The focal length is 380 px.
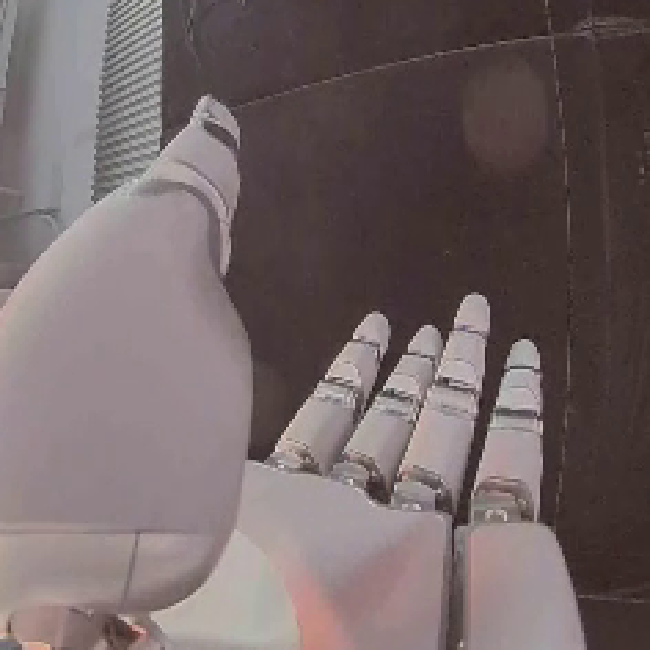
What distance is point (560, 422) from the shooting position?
1.859ft

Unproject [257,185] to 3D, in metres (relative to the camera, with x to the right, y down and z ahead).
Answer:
(-0.157, -0.265, 0.847)

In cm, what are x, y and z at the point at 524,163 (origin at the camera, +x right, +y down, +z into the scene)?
(34.3, -20.1, 56.6)

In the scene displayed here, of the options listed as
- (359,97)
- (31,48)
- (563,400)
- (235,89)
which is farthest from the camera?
(31,48)

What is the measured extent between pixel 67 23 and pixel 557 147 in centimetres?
217.7

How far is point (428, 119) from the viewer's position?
631mm

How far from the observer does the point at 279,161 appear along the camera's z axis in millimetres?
805

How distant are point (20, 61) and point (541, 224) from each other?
8.689 feet

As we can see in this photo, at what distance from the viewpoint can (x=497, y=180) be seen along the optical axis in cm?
59.3

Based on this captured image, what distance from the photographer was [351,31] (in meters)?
0.667

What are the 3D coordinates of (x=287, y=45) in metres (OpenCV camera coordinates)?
(-0.070, -0.504, 0.743)

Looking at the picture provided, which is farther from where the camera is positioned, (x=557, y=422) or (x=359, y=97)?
(x=359, y=97)

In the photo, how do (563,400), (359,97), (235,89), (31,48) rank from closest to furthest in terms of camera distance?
(563,400)
(359,97)
(235,89)
(31,48)

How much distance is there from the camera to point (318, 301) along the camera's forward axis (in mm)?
801

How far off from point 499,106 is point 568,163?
0.457ft

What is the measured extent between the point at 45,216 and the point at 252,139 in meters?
1.614

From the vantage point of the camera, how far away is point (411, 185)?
0.667m

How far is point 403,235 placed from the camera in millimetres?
687

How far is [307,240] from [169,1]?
816mm

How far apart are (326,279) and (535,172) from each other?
17.11 inches

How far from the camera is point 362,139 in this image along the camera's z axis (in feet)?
2.291

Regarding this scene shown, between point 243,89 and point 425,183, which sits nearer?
point 425,183

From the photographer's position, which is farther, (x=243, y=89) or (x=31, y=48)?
(x=31, y=48)
